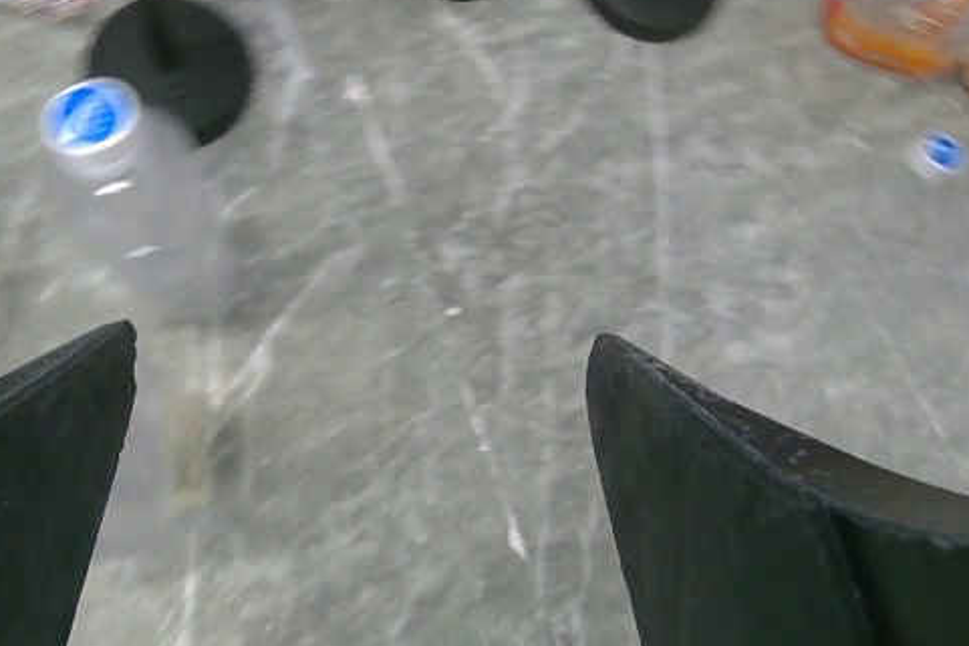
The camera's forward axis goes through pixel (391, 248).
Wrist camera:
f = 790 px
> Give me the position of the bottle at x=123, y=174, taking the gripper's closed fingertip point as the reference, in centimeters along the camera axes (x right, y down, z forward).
(-9.8, -4.6, 15.4)
